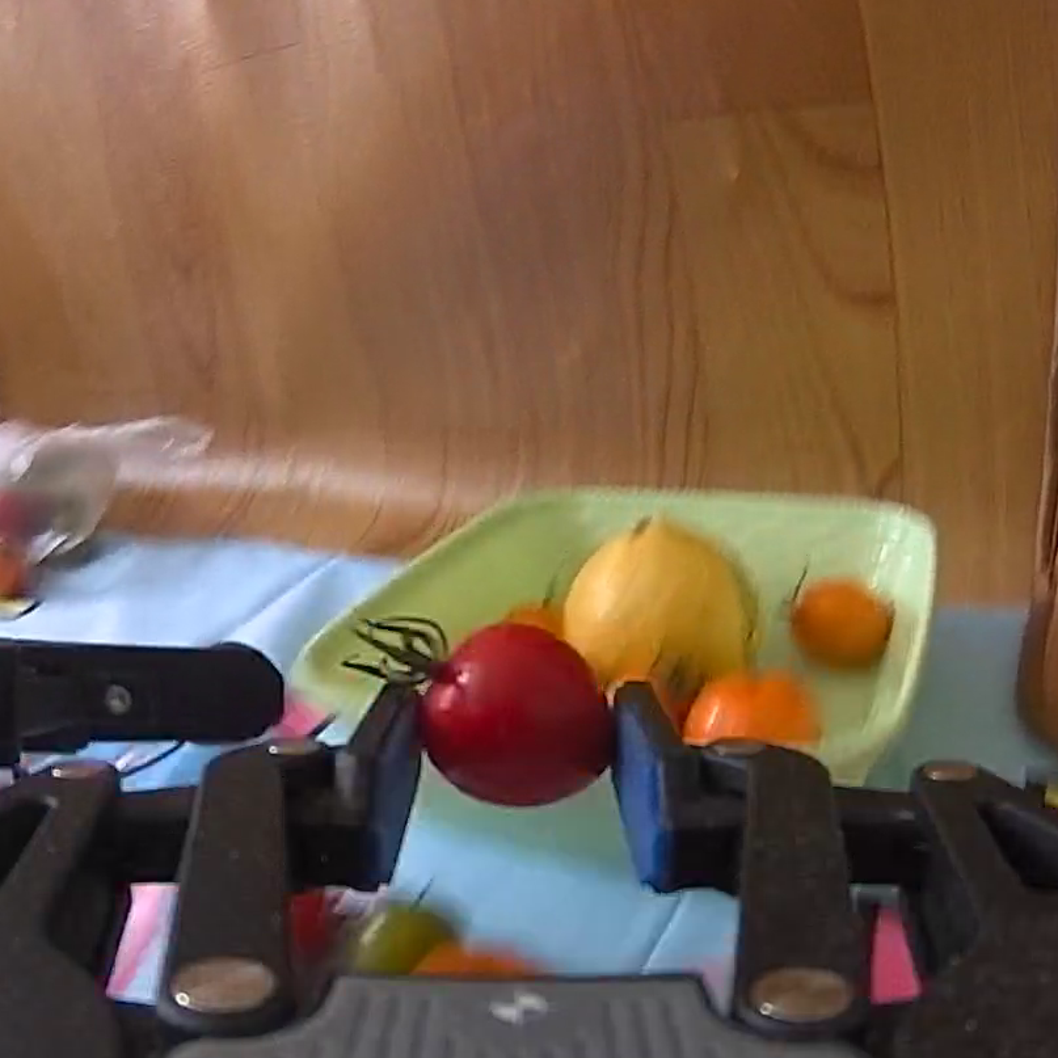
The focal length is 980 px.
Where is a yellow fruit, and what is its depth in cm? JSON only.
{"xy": [662, 594], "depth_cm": 29.7}
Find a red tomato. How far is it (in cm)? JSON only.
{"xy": [517, 724], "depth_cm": 13.5}
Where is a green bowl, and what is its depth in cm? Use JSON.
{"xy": [517, 552], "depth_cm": 37.9}
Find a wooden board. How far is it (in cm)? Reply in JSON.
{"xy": [443, 67], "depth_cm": 40.8}
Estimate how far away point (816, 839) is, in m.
0.08
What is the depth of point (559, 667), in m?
0.14
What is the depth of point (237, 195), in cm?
50.2
